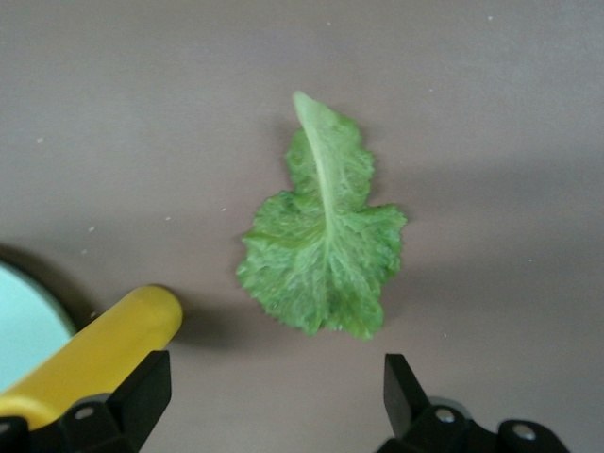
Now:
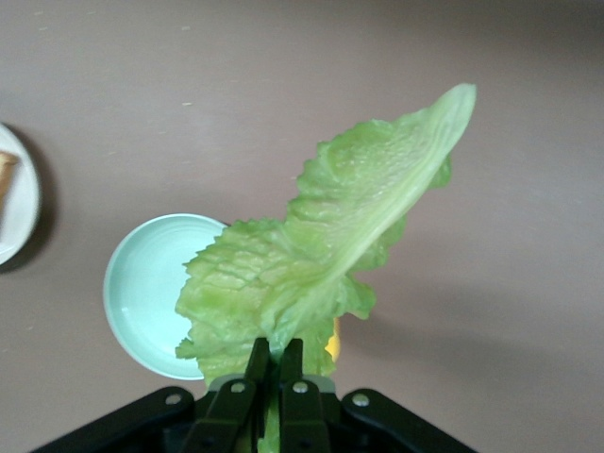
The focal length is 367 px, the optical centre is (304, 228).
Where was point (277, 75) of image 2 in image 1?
out of view
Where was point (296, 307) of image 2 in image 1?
moved
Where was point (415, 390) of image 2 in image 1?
[336, 383]
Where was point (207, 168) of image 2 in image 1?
out of view
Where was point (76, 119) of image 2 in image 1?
out of view
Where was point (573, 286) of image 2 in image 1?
[519, 163]
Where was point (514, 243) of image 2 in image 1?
[408, 126]
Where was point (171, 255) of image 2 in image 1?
out of view
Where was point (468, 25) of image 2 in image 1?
out of view
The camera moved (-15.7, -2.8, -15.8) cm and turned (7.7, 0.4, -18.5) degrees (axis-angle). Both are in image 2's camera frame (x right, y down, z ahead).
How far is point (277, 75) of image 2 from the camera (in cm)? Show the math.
In image 1: out of view, so can't triangulate
Depth by eye ≈ 42.3 cm
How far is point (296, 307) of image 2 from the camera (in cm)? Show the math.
In image 1: it moved, so can't triangulate
Depth by eye ≈ 15.0 cm
